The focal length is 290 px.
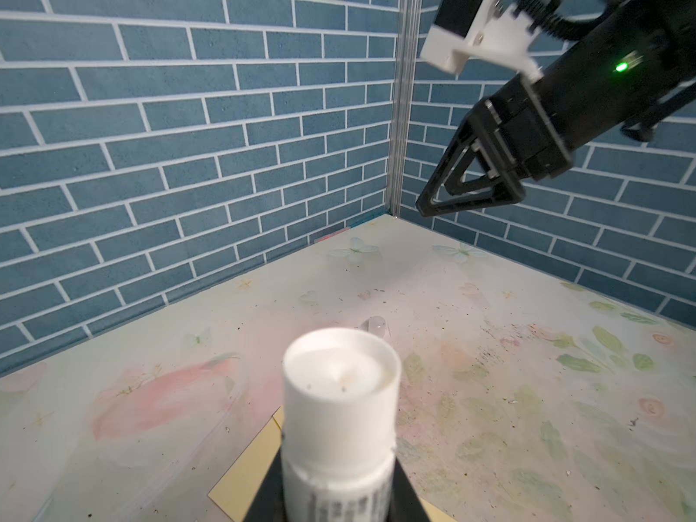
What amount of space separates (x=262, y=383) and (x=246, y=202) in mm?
346

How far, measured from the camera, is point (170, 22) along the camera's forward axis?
1.382 ft

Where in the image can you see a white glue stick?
(341, 407)

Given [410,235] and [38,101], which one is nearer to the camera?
[38,101]

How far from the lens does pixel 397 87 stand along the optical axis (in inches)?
29.76

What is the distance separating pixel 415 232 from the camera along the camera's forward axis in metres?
0.758

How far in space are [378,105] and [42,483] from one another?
2.745 feet

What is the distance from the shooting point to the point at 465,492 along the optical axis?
28.0cm

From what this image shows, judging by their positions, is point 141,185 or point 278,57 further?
point 278,57

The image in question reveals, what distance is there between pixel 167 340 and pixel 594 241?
2.573ft

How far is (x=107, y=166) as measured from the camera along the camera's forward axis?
420mm

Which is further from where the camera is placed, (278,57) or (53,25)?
(278,57)

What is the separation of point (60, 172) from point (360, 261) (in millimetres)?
500

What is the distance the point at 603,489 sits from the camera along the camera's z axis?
11.34 inches

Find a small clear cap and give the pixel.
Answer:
(375, 325)

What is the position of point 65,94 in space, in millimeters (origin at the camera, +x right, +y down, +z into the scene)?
(-360, -198, 370)

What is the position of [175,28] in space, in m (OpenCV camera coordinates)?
(-0.245, -0.306, 0.427)

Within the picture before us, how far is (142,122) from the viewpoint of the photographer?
1.419 feet

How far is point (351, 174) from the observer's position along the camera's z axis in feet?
2.497
